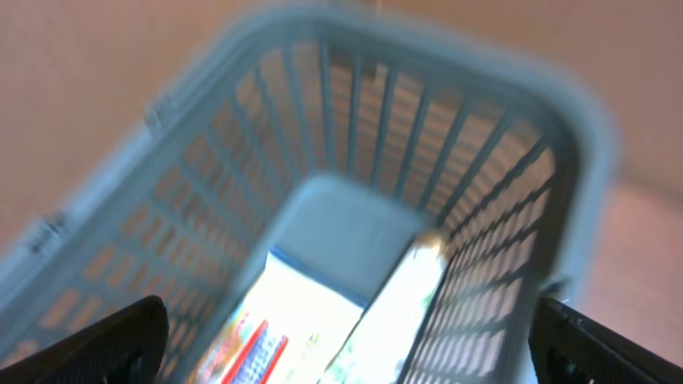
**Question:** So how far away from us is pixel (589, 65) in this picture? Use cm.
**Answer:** Roughly 44.2 cm.

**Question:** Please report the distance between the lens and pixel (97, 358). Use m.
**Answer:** Roughly 0.065 m.

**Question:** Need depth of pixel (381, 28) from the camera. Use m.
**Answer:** Roughly 0.280 m.

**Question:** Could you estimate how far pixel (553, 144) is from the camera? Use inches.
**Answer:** Roughly 10.0 in.

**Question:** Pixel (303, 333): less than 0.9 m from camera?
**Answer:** Yes.

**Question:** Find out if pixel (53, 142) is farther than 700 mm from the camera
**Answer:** No.

